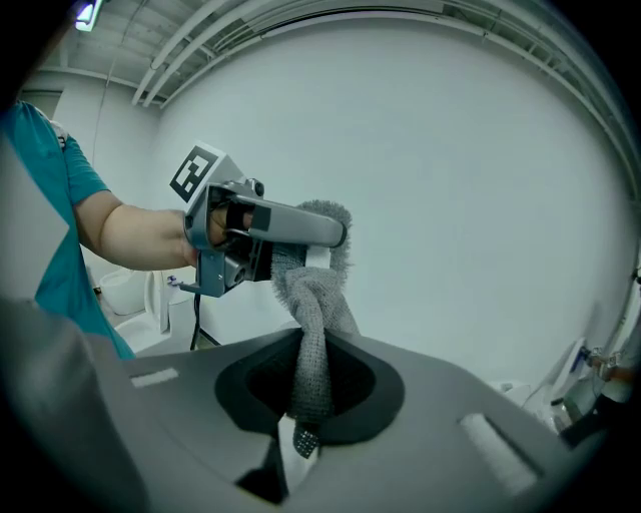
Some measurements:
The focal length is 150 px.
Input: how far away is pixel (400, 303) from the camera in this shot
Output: 0.529 metres.
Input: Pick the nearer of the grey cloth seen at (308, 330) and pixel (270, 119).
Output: The grey cloth seen at (308, 330).
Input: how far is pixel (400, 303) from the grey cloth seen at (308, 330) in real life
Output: 0.559 metres.
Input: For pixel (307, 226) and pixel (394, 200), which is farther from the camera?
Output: Pixel (394, 200).
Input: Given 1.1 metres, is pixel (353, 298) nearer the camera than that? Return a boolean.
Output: True
